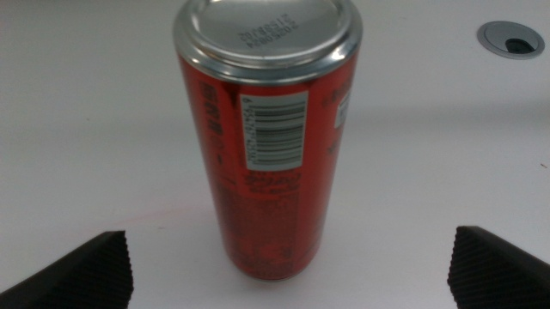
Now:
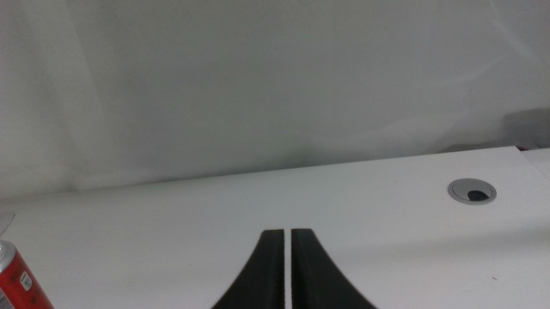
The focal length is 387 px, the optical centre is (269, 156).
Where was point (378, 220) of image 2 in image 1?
[380, 71]
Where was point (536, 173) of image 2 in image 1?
out of view
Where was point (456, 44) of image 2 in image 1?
out of view
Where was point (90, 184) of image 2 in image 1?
out of view
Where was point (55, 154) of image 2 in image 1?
out of view
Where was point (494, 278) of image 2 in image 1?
[543, 165]
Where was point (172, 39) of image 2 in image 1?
out of view
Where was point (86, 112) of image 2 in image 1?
out of view
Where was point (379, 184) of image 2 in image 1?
[382, 19]
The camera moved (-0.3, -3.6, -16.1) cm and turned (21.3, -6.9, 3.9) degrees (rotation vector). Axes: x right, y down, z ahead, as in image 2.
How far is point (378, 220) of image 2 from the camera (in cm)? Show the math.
Match in image 1: (380, 71)
Lens distortion: small
With the camera's turn undone = (380, 71) rotated by (-21.3, 6.9, -3.9) degrees = (429, 207)
Disparity in x = 429 - 378 = 51 px
Pixels from centre = 429 - 269 = 160 px
Depth = (focal length * move right - pixels from centre * move ahead) / disparity = (387 * (-0.3) - 160 * (-16.1)) / 51 = (-116.1 - (-2576)) / 51 = 2459.9 / 51 = 48.2 cm
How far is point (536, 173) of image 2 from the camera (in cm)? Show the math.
Match in image 1: out of view, so can't triangulate
Estimated depth: about 52.1 cm
